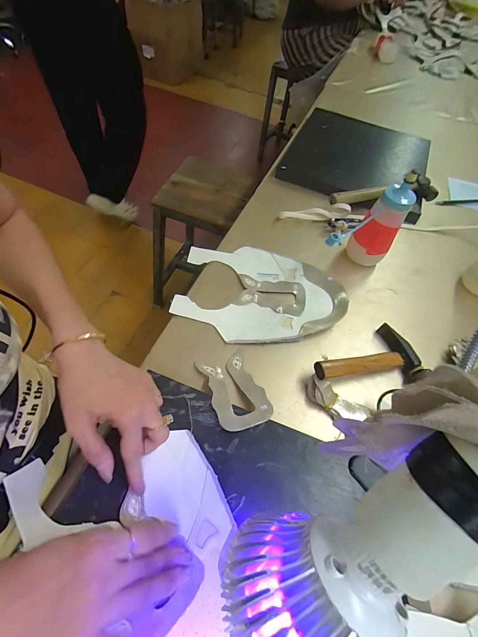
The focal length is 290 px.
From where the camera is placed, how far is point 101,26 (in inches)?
35.97

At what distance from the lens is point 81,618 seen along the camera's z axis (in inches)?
7.29

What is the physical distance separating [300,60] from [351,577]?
1.782 metres

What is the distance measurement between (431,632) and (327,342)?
0.297 meters

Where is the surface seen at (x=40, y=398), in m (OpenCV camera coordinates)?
(-0.223, 0.090, 0.328)

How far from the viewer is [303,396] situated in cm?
38.0

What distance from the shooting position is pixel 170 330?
16.18 inches

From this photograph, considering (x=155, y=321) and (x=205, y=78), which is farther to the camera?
(x=205, y=78)

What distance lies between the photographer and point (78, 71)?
106.0 centimetres

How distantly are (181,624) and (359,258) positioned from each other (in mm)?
505

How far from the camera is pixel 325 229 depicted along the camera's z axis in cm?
54.3

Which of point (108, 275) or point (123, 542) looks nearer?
point (123, 542)

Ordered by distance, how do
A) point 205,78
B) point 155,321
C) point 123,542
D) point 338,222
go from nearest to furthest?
point 123,542 → point 338,222 → point 155,321 → point 205,78

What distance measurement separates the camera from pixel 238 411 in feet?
1.107

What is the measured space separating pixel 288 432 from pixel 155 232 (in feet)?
2.654

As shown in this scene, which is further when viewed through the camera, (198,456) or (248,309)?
(248,309)

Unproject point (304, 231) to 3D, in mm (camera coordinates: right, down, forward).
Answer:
(121, -161, 540)

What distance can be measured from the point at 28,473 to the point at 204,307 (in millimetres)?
274

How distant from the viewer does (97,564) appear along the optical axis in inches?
7.94

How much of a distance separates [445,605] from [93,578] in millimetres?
326

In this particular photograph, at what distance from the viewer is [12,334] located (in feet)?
0.718

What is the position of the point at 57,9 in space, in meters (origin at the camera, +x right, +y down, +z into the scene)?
(-0.575, -0.978, 0.925)

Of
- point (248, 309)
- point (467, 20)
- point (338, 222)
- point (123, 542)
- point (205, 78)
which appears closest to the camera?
point (123, 542)
